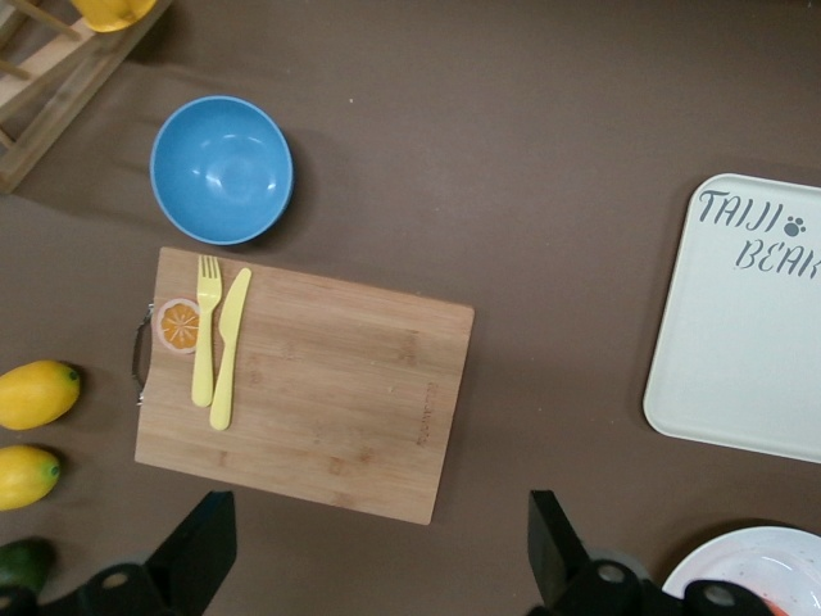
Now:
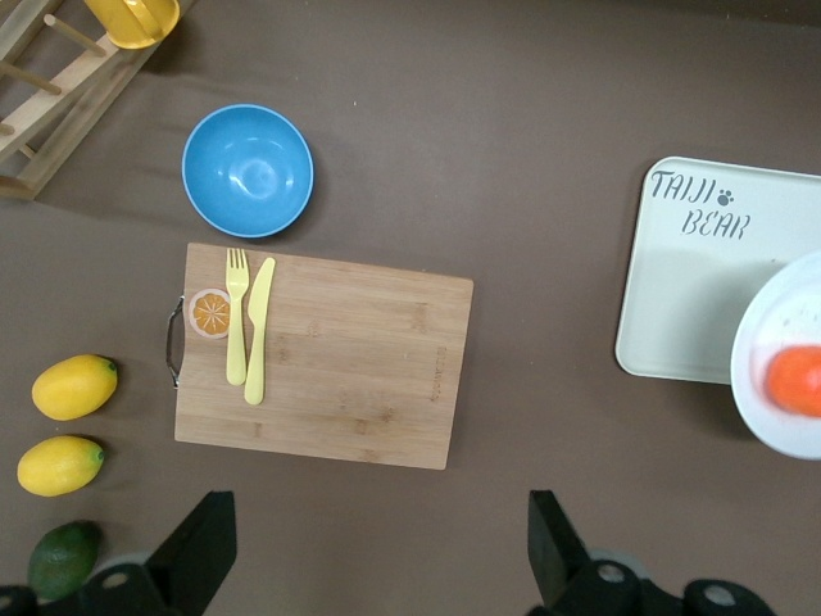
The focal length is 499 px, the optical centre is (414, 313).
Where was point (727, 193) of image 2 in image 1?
[798, 221]
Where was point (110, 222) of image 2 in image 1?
[86, 220]
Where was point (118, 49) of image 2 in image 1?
[94, 33]
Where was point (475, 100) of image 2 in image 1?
[488, 100]
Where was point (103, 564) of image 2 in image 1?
[53, 587]
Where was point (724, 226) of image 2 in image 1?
[791, 261]
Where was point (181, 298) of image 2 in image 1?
[150, 306]
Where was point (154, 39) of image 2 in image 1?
[126, 20]
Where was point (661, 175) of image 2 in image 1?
[712, 195]
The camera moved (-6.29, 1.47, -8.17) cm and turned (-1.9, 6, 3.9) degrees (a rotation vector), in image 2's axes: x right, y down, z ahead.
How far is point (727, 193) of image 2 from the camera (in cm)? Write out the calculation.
Same point in image 1: (798, 221)
Lens distortion: small
With the camera's turn undone = (798, 221) rotated by (1.9, -6, -3.9) degrees = (716, 188)
Parallax in x = 716 - 727 = -11 px
Pixels from centre = 716 - 414 = 302 px
Depth = (focal length * move right - pixels from centre * move ahead) / parallax = (499 * (-6.29) - 302 * (-8.17)) / (-11) = (-3138.71 - (-2467.34)) / (-11) = -671.37 / (-11) = 61.0 cm
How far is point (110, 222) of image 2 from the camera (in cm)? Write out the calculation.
Same point in image 1: (86, 220)
Lens distortion: small
With the camera's turn undone = (86, 220) rotated by (1.9, -6, -3.9) degrees = (-4, 221)
Parallax in x = -4 - 110 = -114 px
Pixels from centre = -4 - 414 = -418 px
Depth = (focal length * move right - pixels from centre * move ahead) / parallax = (499 * (-6.29) - (-418) * (-8.17)) / (-114) = (-3138.71 - 3415.06) / (-114) = -6553.77 / (-114) = 57.5 cm
